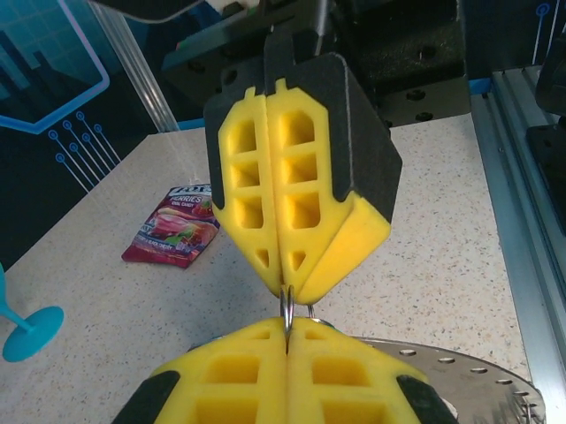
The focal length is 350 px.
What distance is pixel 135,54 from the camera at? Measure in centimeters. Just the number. 76.8
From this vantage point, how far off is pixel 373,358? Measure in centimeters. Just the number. 7.0
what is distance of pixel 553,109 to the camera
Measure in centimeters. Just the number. 32.3
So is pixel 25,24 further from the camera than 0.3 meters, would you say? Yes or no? Yes.
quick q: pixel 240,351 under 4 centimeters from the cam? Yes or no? No.
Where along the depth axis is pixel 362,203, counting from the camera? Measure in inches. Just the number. 3.6
